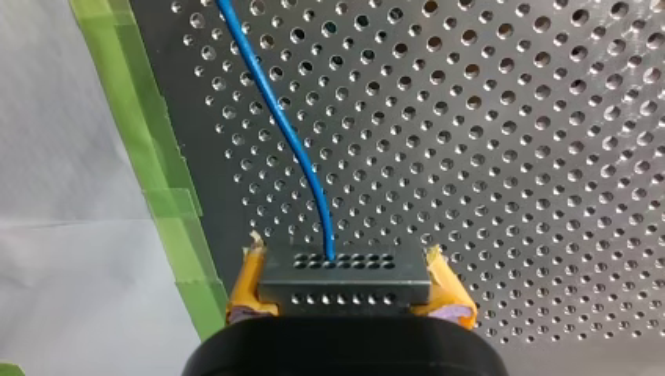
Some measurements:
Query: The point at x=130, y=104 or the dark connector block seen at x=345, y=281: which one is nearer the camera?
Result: That would be the dark connector block seen at x=345, y=281.
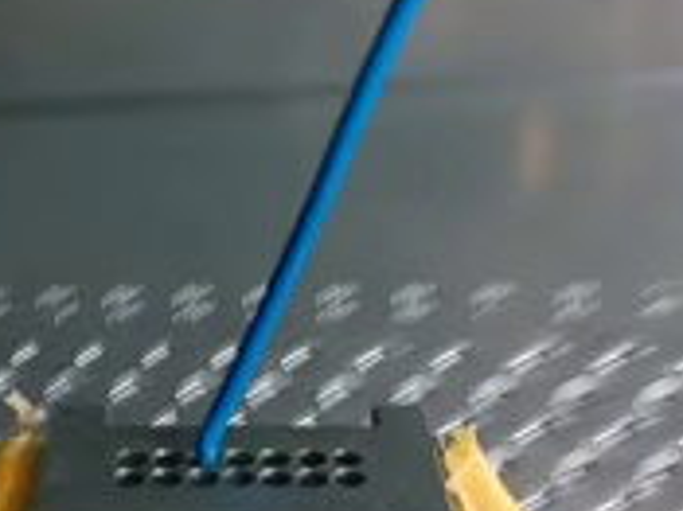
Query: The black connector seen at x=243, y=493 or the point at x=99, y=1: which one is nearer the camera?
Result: That would be the black connector seen at x=243, y=493.
